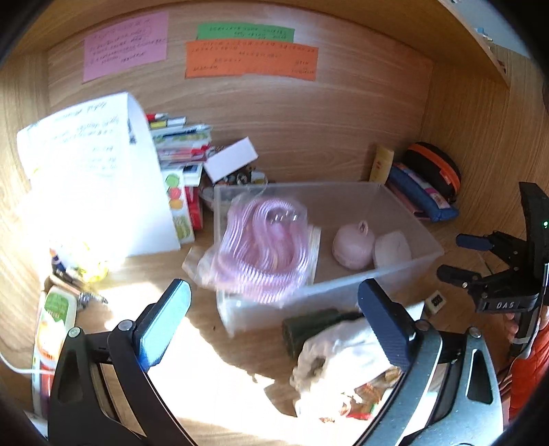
Query: What's the camera's distance to point [319, 209] in m? Roughly is fine. Reply in plain English.
Result: The depth is 0.31 m.
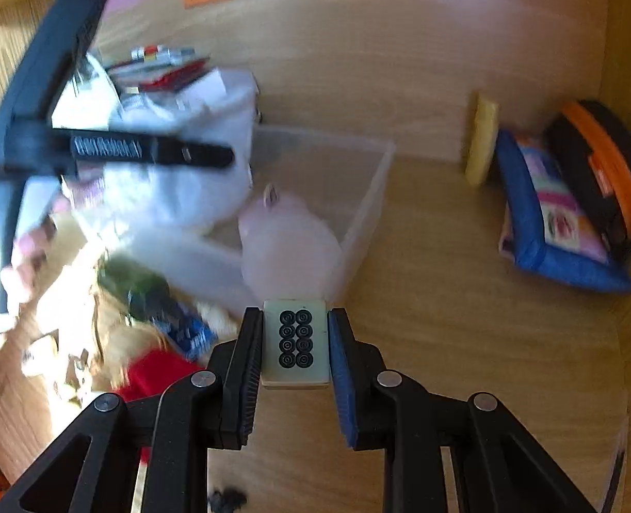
Query: What's the camera's distance to point [244, 47] in m? Roughly is fine. Reply in plain English.
Result: The depth is 0.33 m.
